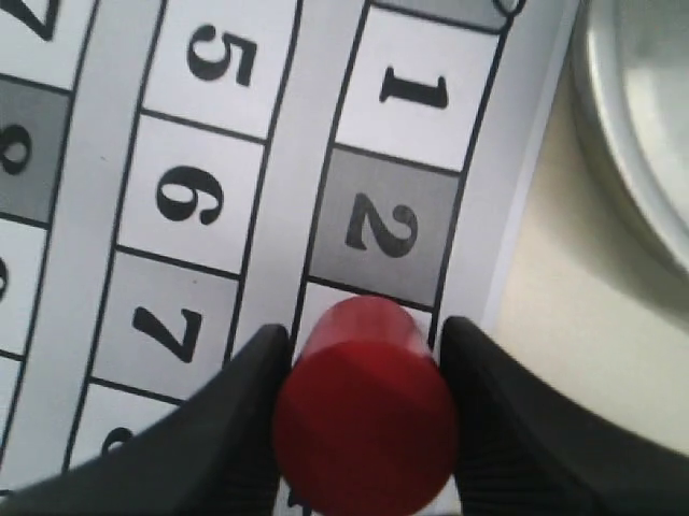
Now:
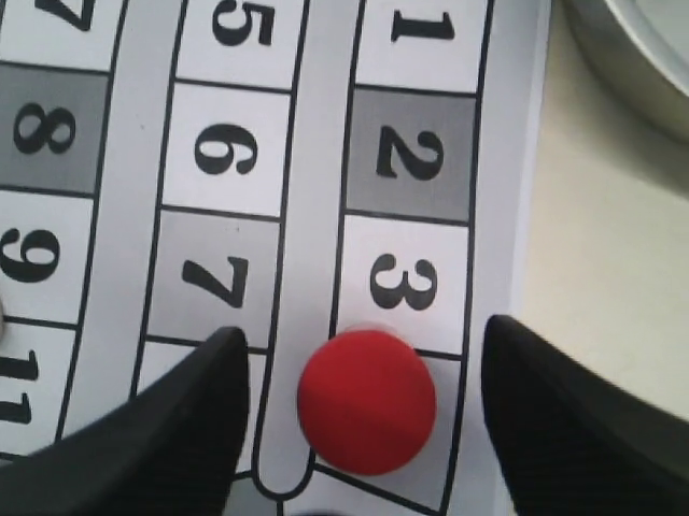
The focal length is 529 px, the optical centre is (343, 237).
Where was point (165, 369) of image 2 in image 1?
[108, 412]
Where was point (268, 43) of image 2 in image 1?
[246, 84]
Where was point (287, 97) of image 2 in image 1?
[261, 147]
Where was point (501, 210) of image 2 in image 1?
[466, 299]
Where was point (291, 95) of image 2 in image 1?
[265, 145]
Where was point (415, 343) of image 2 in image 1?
hidden
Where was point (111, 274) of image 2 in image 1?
[59, 311]
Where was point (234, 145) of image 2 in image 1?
[198, 192]
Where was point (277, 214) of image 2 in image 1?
[237, 271]
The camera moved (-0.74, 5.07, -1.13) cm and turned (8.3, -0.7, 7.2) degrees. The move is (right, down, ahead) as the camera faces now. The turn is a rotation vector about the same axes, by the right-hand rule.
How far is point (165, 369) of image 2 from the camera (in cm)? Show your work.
Same point in image 1: (108, 412)
Lens distortion: small
With the camera's turn undone = (108, 412) rotated by (-8.3, 0.7, -7.2) degrees = (131, 531)
Shift in y = 531 − 369 = 162 px
Pixels from centre = 531 − 237 = 294 px
Depth = (focal length × move down − pixels from centre × move ahead) / shift = (529 × 5.07 − 294 × (-1.13)) / 162 = (2682.03 − (-332.22)) / 162 = 3014.25 / 162 = 18.6 cm
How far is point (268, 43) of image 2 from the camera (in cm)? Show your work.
Same point in image 1: (246, 84)
Lens distortion: small
With the camera's turn undone = (246, 84) rotated by (-8.3, 0.7, -7.2) degrees = (242, 177)
Shift in y = 177 − 43 = 134 px
Pixels from centre = 177 − 237 = -60 px
Depth = (focal length × move down − pixels from centre × move ahead) / shift = (529 × 5.07 − (-60) × (-1.13)) / 134 = (2682.03 − 67.8) / 134 = 2614.23 / 134 = 19.5 cm
